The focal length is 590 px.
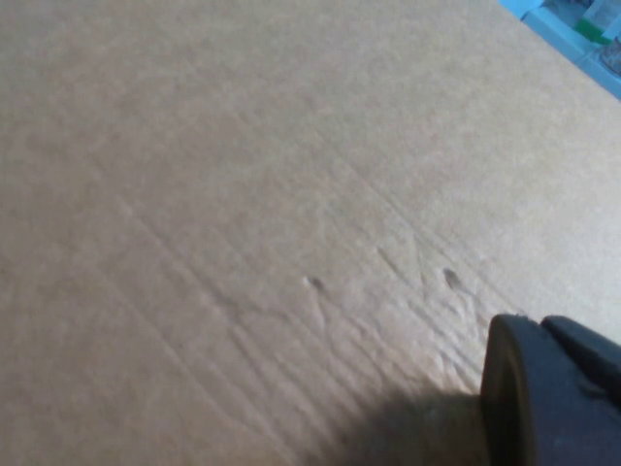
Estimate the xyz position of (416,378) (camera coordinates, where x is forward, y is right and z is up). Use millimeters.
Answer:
(178, 34, -41)

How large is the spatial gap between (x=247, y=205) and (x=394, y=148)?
79 mm

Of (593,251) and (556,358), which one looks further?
(593,251)

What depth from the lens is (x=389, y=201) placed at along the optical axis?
221 mm

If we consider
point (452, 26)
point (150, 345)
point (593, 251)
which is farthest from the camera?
point (452, 26)

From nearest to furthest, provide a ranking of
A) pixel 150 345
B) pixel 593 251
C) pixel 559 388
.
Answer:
pixel 559 388 < pixel 150 345 < pixel 593 251

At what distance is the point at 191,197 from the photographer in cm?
18.5

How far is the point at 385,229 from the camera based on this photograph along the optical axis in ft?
0.692

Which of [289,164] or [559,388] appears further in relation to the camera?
[289,164]

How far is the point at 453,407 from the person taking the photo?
0.176 metres

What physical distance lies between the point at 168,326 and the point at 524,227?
6.12 inches

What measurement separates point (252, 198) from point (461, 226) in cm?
8.5

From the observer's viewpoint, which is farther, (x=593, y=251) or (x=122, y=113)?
(x=593, y=251)

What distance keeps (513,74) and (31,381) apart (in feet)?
0.929

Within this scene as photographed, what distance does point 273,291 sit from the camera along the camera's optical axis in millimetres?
176

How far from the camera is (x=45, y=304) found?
0.484ft

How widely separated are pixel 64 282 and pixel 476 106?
212 millimetres

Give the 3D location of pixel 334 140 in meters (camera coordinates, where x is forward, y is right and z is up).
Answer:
(0.231, 0.012, 0.040)

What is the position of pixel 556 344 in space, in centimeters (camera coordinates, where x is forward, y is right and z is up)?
(10.4, 4.4, -1.8)

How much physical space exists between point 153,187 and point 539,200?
16.7 centimetres

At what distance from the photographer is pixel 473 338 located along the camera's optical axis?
7.71 inches

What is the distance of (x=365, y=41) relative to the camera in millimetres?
285

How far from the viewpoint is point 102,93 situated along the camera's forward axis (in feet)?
0.651
